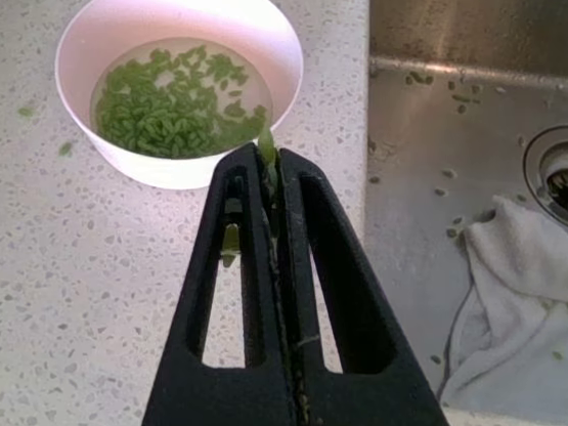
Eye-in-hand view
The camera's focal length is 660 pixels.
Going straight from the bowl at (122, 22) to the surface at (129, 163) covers 3 inches.
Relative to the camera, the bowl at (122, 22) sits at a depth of 13 inches.
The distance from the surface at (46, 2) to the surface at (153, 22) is 3 inches.
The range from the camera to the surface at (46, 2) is 15 inches.
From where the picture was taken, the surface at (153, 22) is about 14 inches away.
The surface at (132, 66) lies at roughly 14 inches from the camera.
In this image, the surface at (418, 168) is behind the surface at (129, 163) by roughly 12 inches.
